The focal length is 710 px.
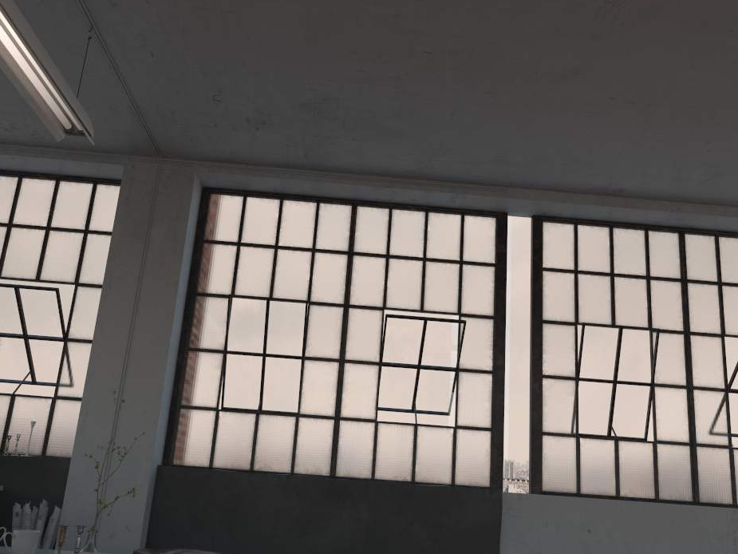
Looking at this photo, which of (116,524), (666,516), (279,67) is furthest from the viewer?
(666,516)

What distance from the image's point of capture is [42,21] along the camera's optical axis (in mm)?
4090

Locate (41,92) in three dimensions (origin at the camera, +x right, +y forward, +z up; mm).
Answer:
(-1635, 3568, 920)

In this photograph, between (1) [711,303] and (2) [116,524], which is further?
(1) [711,303]

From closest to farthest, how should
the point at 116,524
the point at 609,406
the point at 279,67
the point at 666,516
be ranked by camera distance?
the point at 279,67
the point at 116,524
the point at 666,516
the point at 609,406

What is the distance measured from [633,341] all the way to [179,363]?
11.7 ft

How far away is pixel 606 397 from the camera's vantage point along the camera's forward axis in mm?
5634

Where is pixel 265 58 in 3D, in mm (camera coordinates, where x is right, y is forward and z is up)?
(-621, 4278, 1306)

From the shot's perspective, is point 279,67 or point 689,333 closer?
point 279,67

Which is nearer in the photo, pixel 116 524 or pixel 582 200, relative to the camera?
pixel 116 524

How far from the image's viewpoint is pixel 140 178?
5607 mm

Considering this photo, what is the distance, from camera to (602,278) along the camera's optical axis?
5.88 m

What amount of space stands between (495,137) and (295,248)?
1.87m

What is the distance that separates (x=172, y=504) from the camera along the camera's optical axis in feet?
16.6

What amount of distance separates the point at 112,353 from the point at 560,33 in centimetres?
372

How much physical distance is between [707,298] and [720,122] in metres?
1.84

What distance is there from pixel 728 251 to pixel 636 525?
247cm

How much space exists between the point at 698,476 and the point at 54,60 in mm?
5459

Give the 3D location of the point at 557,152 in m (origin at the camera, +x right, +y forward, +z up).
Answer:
(1.36, 5.11, 0.90)

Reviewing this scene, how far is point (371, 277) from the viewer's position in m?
5.79

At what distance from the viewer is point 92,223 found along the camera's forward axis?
19.1 feet

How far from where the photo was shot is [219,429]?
5376 millimetres

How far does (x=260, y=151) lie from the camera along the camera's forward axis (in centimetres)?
544
